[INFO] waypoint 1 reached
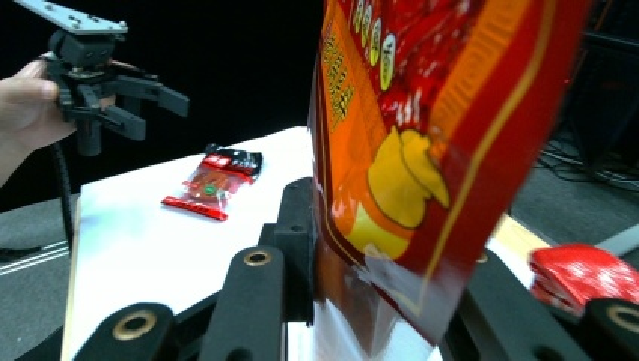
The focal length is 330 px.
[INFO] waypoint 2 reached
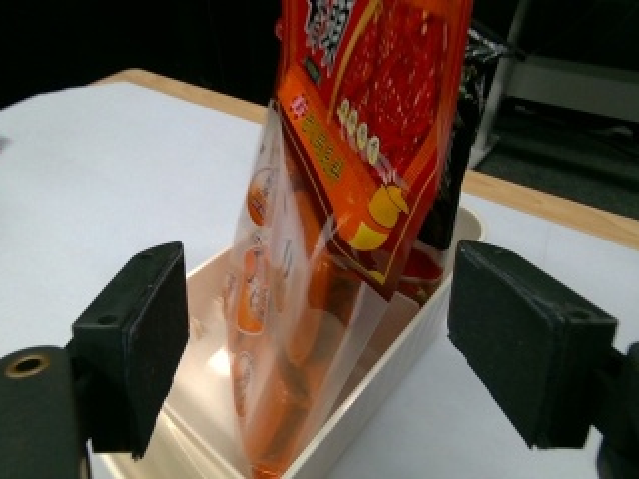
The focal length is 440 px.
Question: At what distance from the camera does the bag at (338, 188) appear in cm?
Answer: 15.5 centimetres

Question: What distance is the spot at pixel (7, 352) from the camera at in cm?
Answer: 29.0 centimetres

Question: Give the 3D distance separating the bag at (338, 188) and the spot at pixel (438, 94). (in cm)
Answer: 4.9 centimetres

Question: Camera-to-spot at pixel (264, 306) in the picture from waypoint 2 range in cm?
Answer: 21.2 centimetres

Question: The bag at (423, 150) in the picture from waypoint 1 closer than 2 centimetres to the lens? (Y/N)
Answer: N

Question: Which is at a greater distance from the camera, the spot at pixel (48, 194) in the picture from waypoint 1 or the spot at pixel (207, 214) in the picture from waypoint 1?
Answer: the spot at pixel (48, 194) in the picture from waypoint 1

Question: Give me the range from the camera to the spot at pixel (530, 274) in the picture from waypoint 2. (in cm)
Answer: 8.5 centimetres

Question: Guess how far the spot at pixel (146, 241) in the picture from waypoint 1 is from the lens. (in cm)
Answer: 44.7 centimetres

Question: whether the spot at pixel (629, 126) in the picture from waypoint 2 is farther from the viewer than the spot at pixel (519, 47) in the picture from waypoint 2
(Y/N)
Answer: Y

